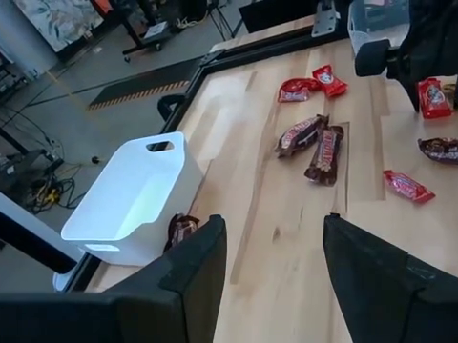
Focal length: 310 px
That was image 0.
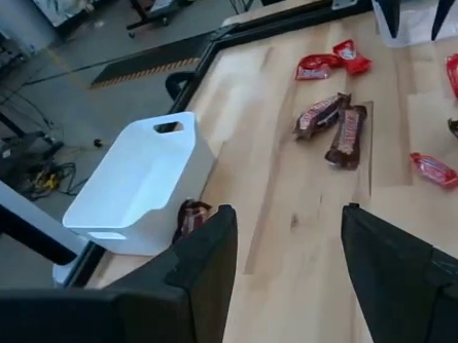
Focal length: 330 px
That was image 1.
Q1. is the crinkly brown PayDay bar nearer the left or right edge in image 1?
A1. right

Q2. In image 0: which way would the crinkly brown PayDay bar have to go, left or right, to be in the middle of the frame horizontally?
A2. left

